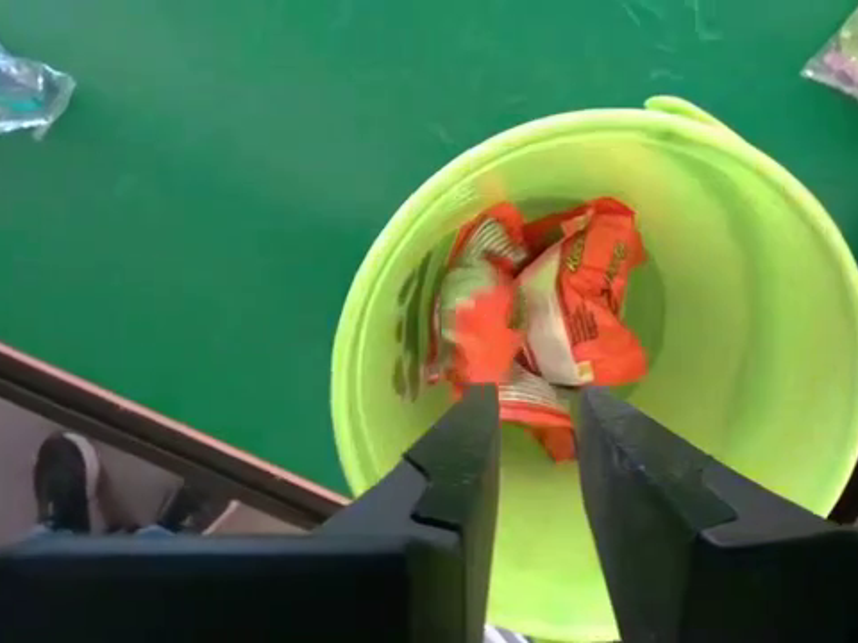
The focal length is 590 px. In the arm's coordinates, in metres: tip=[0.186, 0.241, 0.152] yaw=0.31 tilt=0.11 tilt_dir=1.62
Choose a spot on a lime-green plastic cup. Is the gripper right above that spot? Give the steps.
Lime-green plastic cup: at (785, 288)
Where the gripper would land: (517, 288)
Error right in the picture ~ 0.080 m
Error up in the picture ~ 0.010 m
Picture right, in the arm's axes = (cos(yaw), sin(yaw)) = (cos(0.31), sin(0.31)) = (0.952, 0.305)
Picture up, in the arm's axes = (-sin(yaw), cos(yaw)) = (-0.305, 0.952)
Move = error right * picture right + error up * picture up = 0.080 * (0.952, 0.305) + 0.010 * (-0.305, 0.952) = (0.073, 0.034) m
New position = tip + move = (0.186, 0.241) + (0.073, 0.034) = (0.259, 0.275) m
Distance to move = sqrt(0.073**2 + 0.034**2) = 0.081 m
Lined up (within 0.02 m)? 0.081 >= 0.02, so no
